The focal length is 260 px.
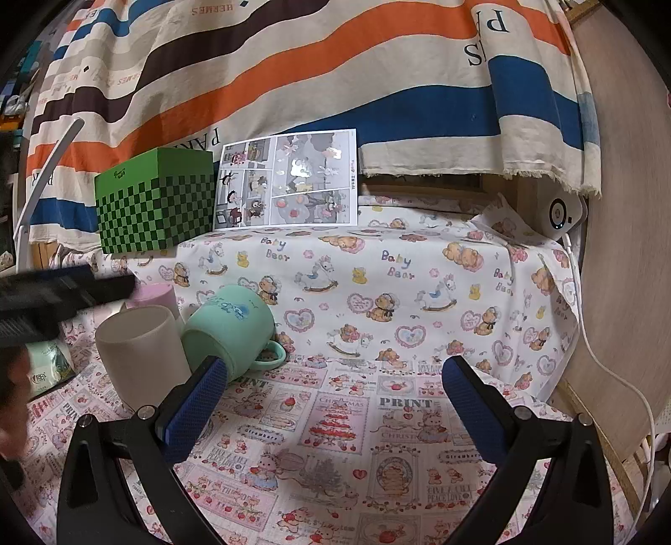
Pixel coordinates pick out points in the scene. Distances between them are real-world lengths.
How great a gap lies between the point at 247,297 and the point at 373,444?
0.665 ft

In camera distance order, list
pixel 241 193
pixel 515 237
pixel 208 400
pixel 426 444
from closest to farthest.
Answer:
pixel 208 400, pixel 426 444, pixel 515 237, pixel 241 193

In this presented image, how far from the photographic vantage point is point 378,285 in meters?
0.27

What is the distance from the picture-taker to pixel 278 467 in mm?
161

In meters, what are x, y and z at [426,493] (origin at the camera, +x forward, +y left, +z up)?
(0.133, -0.066, -0.154)

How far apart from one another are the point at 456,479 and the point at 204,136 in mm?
574

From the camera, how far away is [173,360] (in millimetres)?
164

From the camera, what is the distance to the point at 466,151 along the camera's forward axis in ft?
0.79

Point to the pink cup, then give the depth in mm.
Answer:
(153, 295), 224 mm

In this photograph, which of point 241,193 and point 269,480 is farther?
point 241,193

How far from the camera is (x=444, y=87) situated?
8.51 inches

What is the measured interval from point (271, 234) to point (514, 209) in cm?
36.1

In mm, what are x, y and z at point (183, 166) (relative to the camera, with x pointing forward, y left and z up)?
(284, 210, 160)

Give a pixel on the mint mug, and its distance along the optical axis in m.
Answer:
[228,330], 0.235 m

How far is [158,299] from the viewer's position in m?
0.23

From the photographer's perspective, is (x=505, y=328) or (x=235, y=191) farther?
(x=235, y=191)

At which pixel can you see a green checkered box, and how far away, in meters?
(154, 201), 0.253 meters

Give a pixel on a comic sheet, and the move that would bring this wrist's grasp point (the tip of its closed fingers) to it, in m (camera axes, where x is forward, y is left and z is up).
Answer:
(289, 180), offset (0.231, 0.069, 0.190)

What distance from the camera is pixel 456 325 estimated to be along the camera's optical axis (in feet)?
0.90

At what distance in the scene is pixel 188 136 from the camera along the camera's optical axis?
0.35 meters

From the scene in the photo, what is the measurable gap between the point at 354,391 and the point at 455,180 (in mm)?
347
